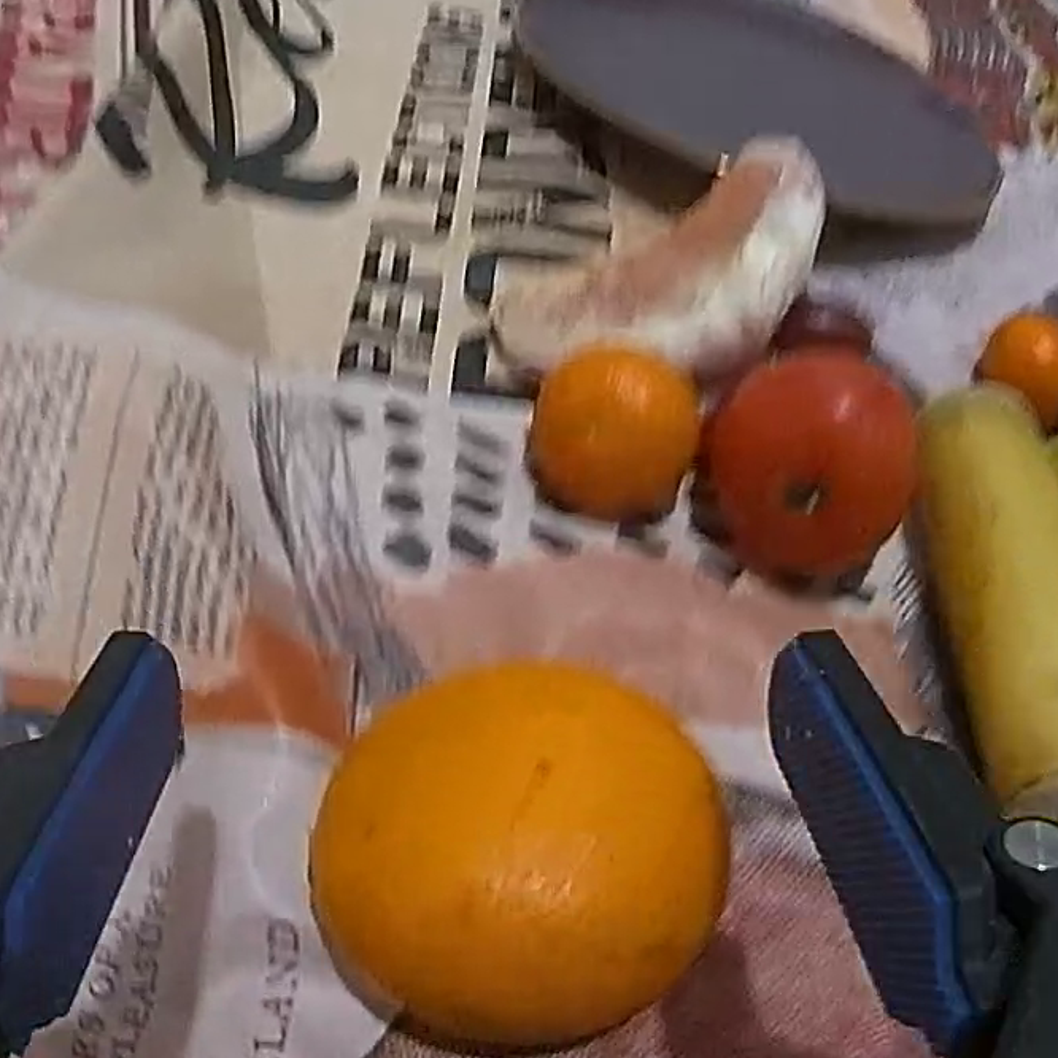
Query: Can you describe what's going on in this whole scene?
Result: A gripper with two dark, blue-edged jaws is open around a large orange fruit. Beyond it are smaller orange fruits, a round red one, a long yellow one and a pale curved piece, with a flat grey object behind them. Everything rests on a surface covered with patterned, printed cloth.
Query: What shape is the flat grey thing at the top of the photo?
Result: A flat oval
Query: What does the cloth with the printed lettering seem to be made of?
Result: It seems to be made of woven fabric.
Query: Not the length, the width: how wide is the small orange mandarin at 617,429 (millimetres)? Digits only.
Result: 36
